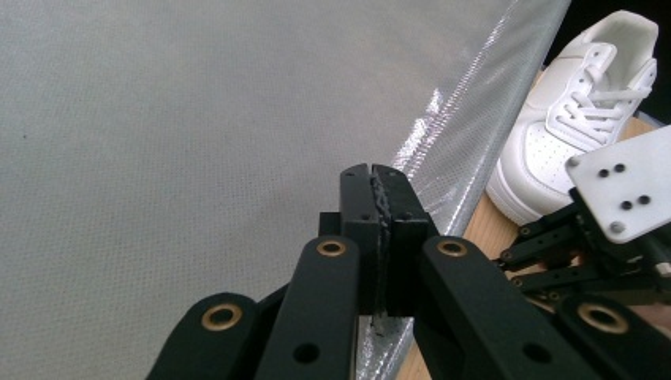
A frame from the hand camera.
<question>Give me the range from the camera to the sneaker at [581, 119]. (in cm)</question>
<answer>Seen from the camera, the sneaker at [581, 119] lies at a depth of 32.0 cm.</answer>
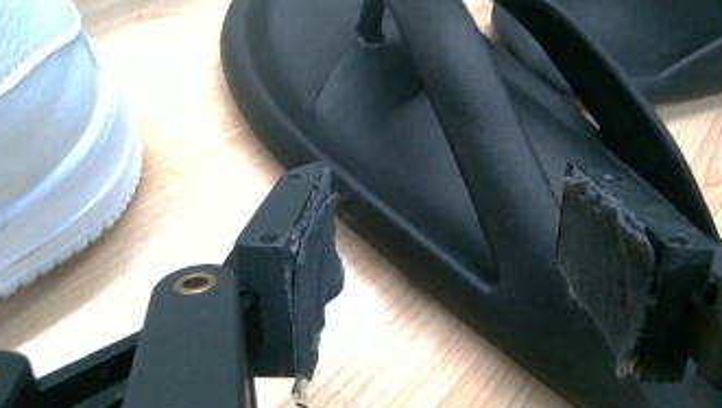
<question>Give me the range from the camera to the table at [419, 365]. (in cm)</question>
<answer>Seen from the camera, the table at [419, 365] lies at a depth of 16.2 cm.</answer>
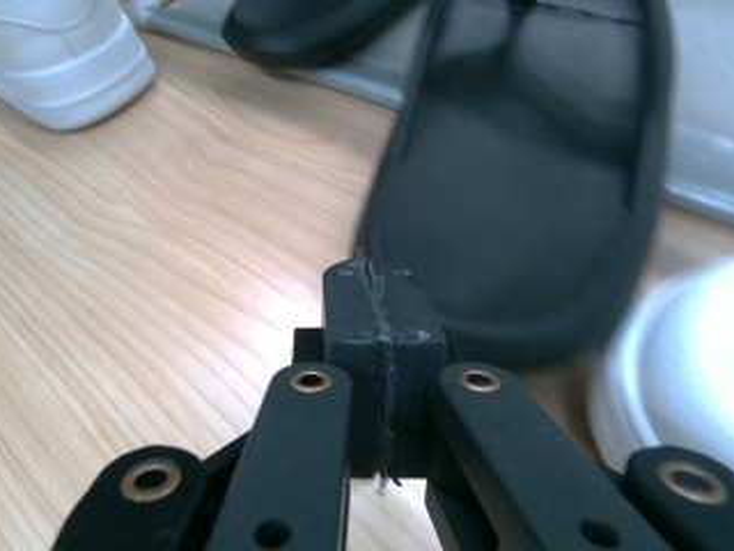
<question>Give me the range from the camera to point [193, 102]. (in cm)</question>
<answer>Seen from the camera, point [193, 102] lies at a depth of 29.2 cm.</answer>
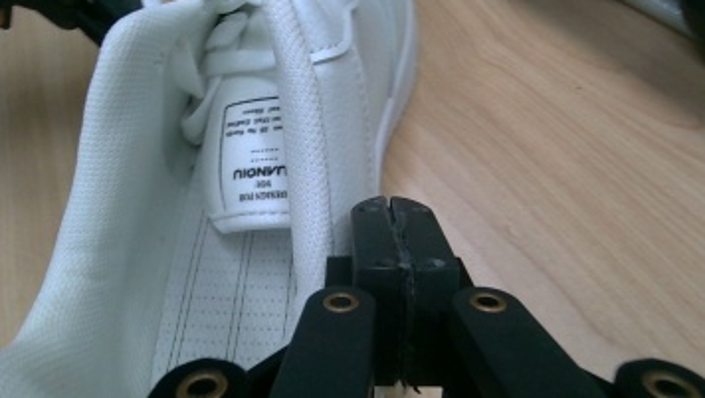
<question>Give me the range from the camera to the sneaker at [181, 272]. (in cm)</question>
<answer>Seen from the camera, the sneaker at [181, 272] lies at a depth of 18.0 cm.</answer>
